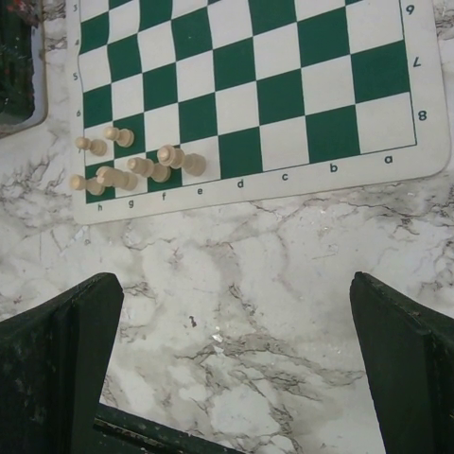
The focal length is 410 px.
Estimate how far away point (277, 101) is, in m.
0.315
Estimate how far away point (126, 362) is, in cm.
36.8
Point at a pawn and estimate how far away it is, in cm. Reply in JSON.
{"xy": [96, 147], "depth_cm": 38.2}
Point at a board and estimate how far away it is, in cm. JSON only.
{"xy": [288, 87], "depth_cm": 31.2}
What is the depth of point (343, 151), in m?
0.292
